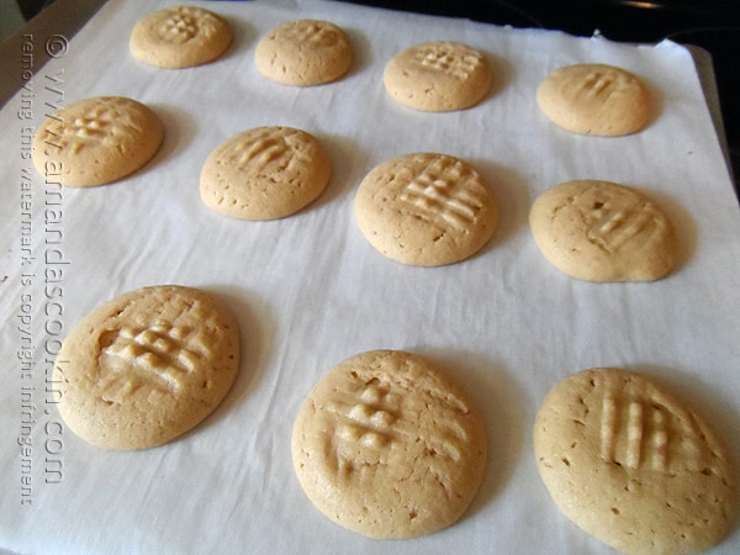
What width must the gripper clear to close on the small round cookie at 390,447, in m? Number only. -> 0.06
